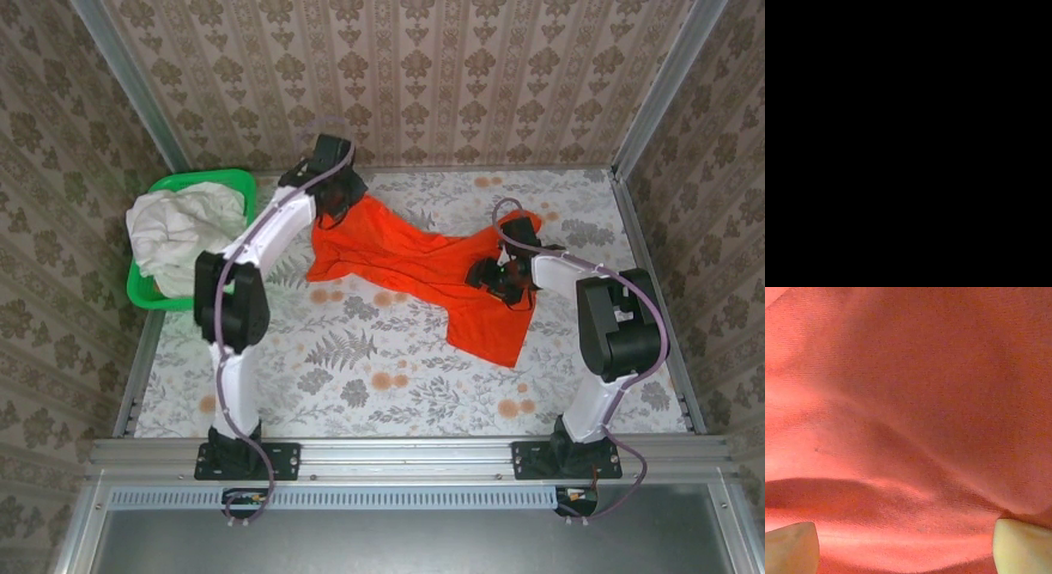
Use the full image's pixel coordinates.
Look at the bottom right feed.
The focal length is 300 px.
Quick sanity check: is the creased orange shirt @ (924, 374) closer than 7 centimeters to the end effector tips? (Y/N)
Y
